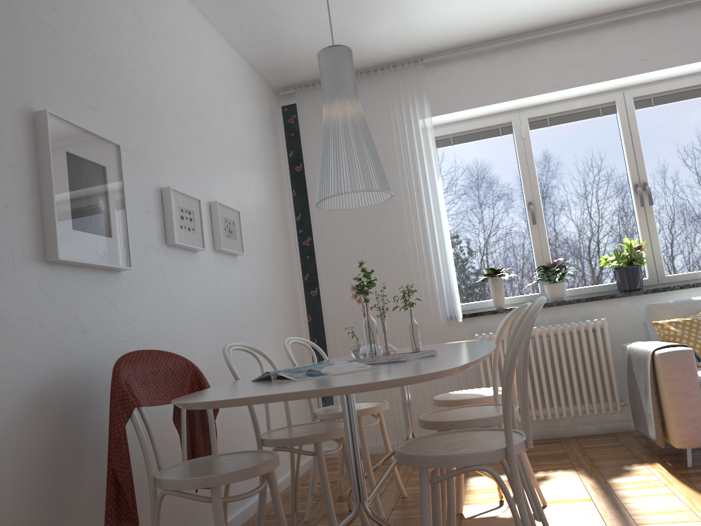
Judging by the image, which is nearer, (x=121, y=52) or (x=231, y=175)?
(x=121, y=52)

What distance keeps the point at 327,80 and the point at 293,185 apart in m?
2.60

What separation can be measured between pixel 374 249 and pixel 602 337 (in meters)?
1.71

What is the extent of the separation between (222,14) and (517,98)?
2183mm

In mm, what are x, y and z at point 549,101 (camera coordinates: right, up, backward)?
(1511, 1306, -4613)

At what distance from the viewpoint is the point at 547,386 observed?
4283 millimetres

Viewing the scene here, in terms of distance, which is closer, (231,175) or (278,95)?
(231,175)

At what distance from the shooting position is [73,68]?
2.34m

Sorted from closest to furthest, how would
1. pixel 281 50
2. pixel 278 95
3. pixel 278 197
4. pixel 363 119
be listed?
pixel 363 119, pixel 281 50, pixel 278 197, pixel 278 95

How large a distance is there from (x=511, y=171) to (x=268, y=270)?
6.71 feet

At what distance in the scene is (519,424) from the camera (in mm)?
4308

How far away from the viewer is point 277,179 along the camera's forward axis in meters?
4.60

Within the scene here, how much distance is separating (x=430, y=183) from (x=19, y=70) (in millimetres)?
2981

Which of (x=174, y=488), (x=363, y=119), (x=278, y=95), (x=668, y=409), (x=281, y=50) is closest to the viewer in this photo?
(x=174, y=488)

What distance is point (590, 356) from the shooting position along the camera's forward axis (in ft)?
13.6

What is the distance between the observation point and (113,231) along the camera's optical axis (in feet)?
7.71

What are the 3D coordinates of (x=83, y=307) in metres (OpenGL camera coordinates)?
(-0.96, -0.12, -2.18)

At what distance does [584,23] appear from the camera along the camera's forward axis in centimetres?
434

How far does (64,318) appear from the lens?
2.08 metres

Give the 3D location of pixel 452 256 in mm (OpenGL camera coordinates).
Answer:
(744, 125, -4440)

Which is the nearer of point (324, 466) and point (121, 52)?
point (324, 466)

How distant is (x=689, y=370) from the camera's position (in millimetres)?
3060

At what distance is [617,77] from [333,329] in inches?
108
